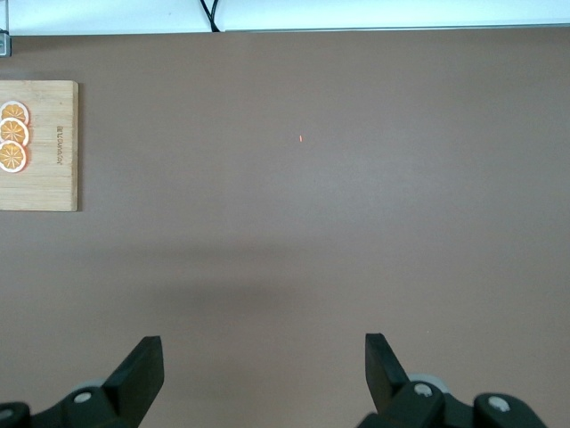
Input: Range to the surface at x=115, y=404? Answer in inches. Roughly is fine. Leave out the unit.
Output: 4
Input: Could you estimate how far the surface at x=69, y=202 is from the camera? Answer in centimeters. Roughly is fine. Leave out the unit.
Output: 63
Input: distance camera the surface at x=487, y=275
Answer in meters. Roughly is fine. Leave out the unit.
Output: 0.61
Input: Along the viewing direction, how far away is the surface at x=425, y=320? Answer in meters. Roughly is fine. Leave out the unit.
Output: 0.61
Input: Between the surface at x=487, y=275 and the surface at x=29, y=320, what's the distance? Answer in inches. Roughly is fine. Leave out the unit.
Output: 33
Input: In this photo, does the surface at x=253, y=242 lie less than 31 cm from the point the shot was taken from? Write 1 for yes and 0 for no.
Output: 0
